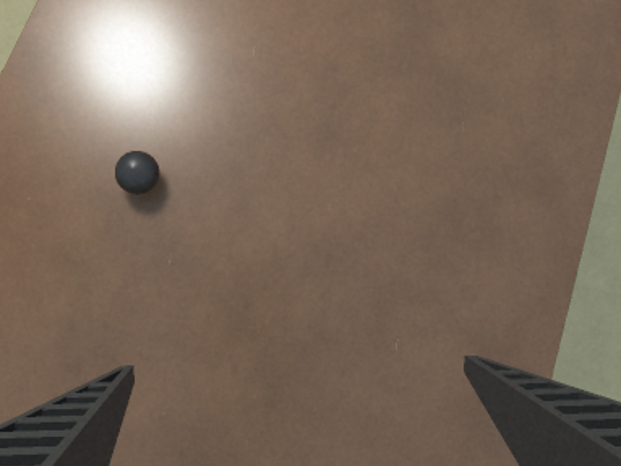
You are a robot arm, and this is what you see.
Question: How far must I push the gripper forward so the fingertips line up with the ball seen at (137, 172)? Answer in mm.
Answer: 278 mm

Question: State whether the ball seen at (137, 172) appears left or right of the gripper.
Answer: left

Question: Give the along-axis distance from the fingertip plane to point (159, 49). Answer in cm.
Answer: 35.0 cm

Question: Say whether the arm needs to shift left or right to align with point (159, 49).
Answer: left

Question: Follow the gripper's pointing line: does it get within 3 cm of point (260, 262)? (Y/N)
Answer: N

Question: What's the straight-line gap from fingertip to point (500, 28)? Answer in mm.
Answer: 445 mm

